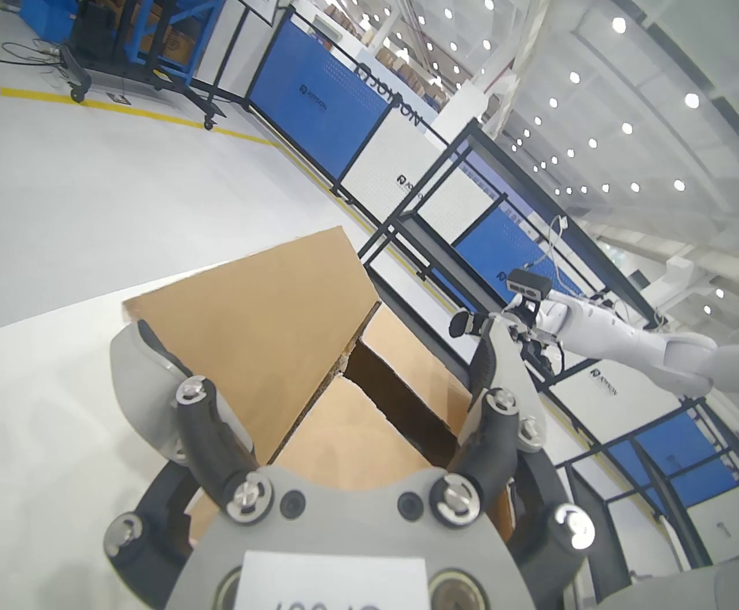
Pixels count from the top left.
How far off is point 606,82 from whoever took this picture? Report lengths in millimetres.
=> 3451 mm
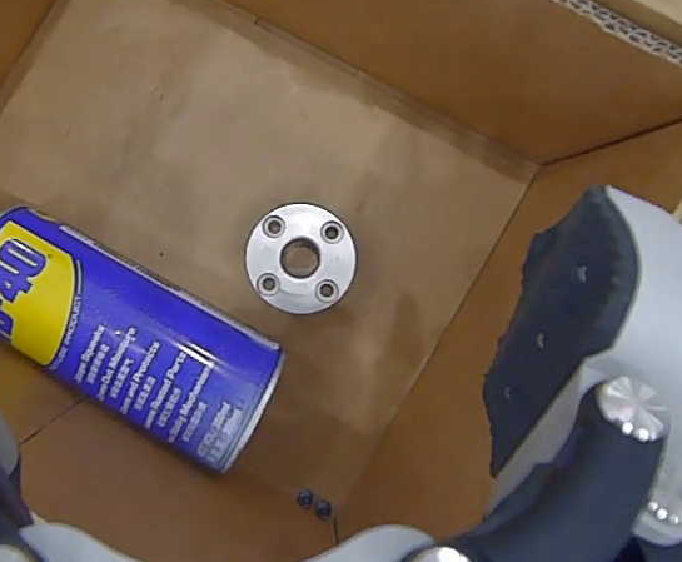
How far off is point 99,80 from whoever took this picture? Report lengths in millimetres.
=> 317 mm
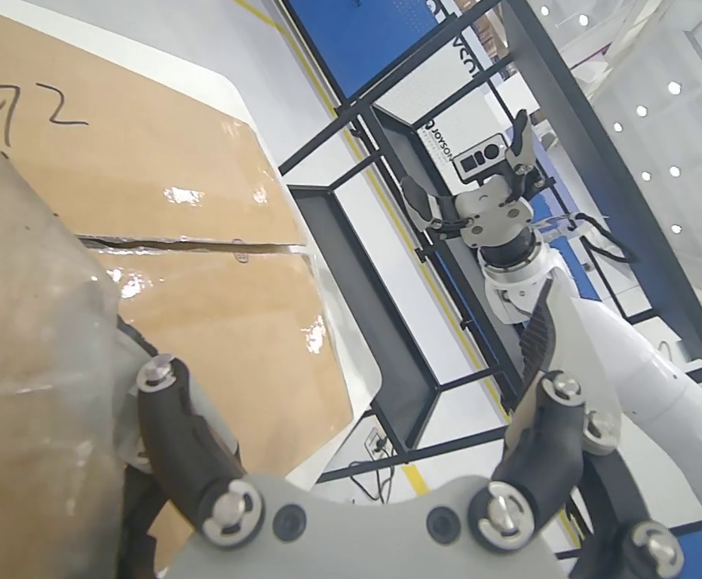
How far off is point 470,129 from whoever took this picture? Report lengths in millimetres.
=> 2640 mm
